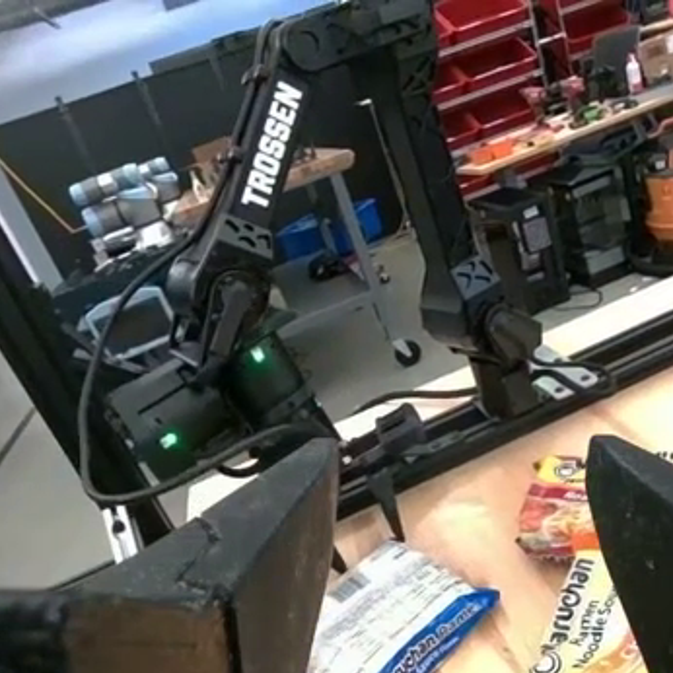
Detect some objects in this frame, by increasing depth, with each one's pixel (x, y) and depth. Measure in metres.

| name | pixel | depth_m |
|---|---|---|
| red storage bin | [496, 113] | 3.996 |
| red storage bin | [512, 59] | 4.076 |

